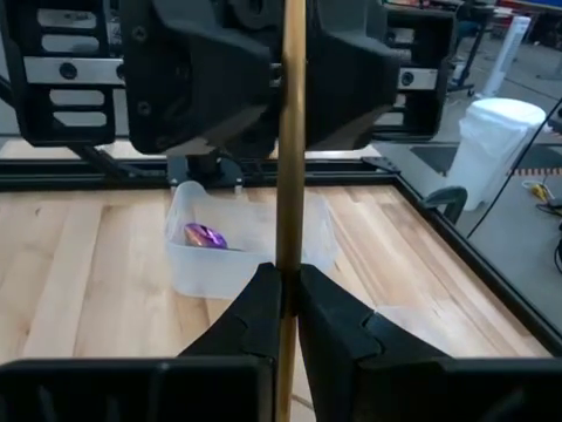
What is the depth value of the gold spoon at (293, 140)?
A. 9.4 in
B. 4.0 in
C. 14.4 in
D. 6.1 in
B
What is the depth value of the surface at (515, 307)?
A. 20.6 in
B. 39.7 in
A
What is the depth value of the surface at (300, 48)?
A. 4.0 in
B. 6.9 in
A
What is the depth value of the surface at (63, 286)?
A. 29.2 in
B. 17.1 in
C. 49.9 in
B
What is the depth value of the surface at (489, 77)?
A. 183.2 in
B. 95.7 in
A
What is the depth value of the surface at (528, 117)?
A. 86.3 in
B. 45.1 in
A
